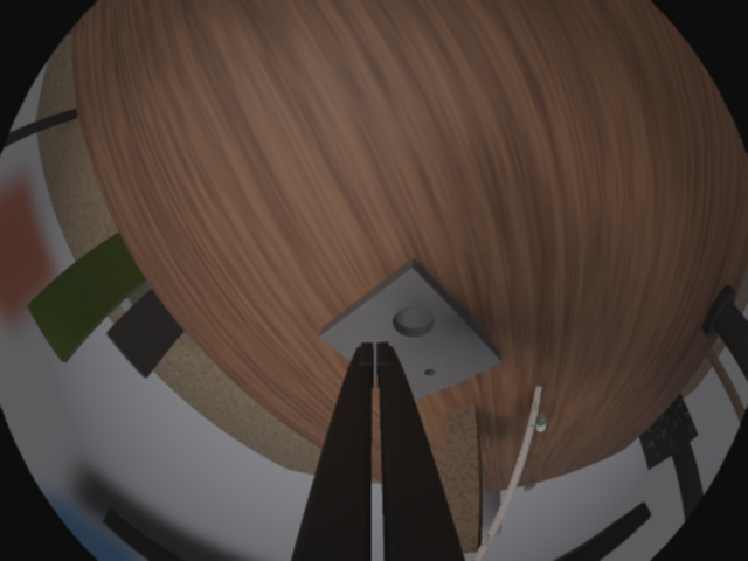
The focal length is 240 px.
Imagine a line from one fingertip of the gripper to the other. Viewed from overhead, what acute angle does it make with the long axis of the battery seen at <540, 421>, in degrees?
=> 60
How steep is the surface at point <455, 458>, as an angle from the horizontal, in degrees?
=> 90
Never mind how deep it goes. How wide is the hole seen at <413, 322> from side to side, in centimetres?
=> 3
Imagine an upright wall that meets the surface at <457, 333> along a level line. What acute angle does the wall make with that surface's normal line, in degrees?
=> 0
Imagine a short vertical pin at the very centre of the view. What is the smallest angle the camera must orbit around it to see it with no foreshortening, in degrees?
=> 55
